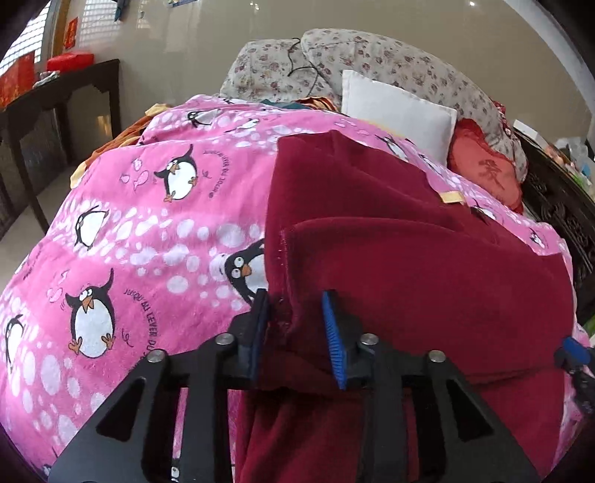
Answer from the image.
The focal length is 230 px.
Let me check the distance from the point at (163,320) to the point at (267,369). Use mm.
64 mm
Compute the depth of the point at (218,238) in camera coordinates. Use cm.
14.4 cm
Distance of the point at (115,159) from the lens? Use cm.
18.6 cm
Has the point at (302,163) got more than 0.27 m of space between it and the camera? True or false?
false
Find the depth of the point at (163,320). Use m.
0.107 m
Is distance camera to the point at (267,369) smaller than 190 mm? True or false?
true
